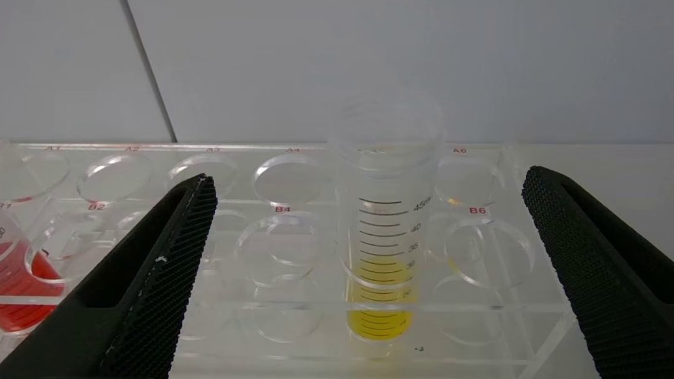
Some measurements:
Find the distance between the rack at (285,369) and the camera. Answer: About 181 mm
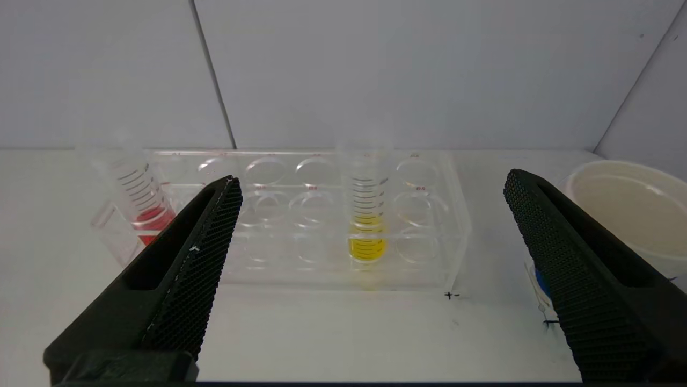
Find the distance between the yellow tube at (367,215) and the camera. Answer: About 213 mm
